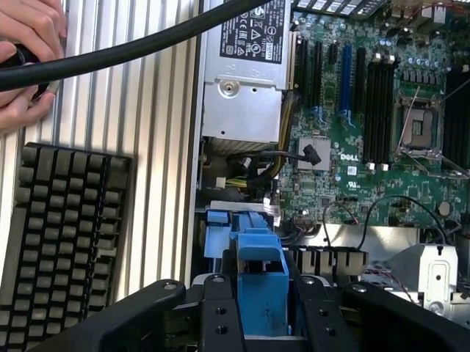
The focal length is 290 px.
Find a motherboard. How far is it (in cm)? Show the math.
Pixel: (367, 158)
Opposite edges: (371, 204), (384, 20)
Size in the image = sqrt((384 - 371)^2 + (204 - 20)^2) = 184 px
True size ≈ 25.8 cm
Distance = focal length * true size / size in the image = 290 * 25.8 / 184 = 40.7 cm
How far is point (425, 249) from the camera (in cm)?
32.1
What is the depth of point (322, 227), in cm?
40.2
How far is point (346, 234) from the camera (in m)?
0.41
